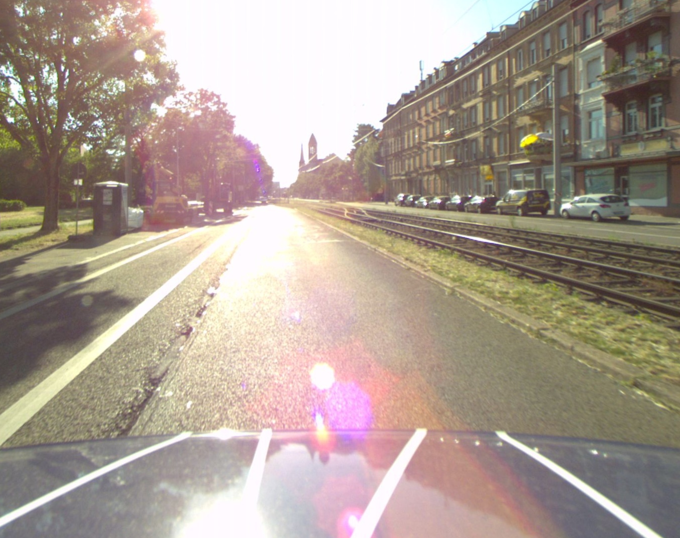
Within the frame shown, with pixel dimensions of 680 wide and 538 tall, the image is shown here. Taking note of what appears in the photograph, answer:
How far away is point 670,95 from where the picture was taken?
2726cm

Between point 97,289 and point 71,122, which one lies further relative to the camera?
point 71,122

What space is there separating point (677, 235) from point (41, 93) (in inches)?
999

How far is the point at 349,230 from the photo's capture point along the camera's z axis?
19.8 meters

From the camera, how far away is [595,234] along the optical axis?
20456mm

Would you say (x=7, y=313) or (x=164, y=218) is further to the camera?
(x=164, y=218)

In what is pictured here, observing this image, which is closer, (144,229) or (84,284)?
(84,284)

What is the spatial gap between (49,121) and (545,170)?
3634 centimetres

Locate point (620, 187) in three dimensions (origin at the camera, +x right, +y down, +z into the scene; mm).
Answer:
(17549, -5526, 32167)

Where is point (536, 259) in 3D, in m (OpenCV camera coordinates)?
(4.44, -0.31, 11.62)

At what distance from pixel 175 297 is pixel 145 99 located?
14390 millimetres

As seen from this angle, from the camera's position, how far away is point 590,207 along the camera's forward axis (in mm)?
27780

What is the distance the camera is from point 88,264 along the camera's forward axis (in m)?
11.5

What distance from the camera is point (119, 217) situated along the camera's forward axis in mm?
18188

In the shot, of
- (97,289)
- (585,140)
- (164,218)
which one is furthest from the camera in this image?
(585,140)

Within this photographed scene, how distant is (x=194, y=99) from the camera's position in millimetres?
60033

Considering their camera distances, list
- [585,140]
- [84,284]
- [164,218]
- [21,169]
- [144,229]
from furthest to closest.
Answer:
[21,169], [585,140], [164,218], [144,229], [84,284]

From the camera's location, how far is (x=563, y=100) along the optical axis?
35919 mm

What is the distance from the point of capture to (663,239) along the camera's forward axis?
18.5m

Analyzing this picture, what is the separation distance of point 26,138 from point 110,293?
13.9 meters

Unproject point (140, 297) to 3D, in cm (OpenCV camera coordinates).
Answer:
(-355, 50, 774)

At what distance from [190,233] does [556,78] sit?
25299 millimetres

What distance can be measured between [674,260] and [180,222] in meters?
22.4
